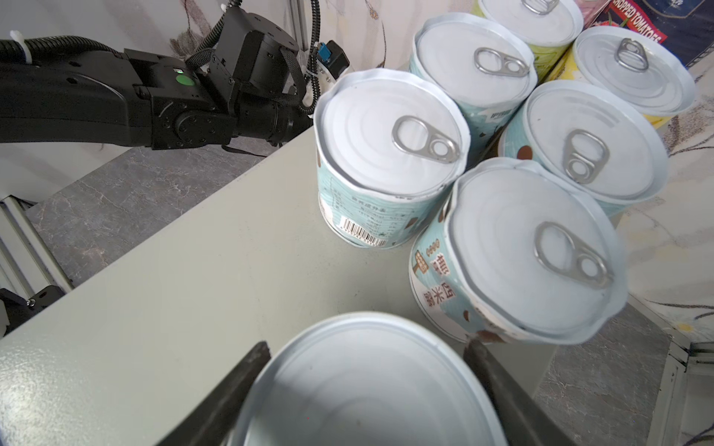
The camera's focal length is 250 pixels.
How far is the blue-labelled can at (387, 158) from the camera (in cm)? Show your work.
True size ≈ 6.9 cm
Endpoints: (317, 162), (468, 154)
Size in the image = √((468 − 317)² + (162 − 154)²) = 151 px
Distance = focal length × true size / size in the image = 250 × 6.9 / 151 = 11.4 cm
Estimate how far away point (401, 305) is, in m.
0.15
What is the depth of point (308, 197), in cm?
16.7
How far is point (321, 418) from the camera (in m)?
0.07
